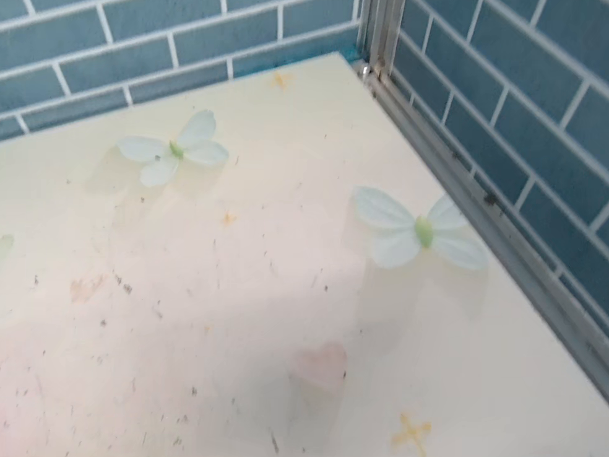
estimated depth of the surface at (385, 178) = 15.6in.
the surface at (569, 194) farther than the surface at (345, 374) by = 3.3in.
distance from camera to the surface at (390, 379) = 10.9in.
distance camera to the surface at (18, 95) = 17.0in.
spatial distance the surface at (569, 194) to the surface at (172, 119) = 14.2in.
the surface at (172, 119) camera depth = 17.6in.
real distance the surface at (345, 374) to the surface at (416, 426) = 2.0in.
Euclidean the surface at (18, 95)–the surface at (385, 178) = 15.6in.
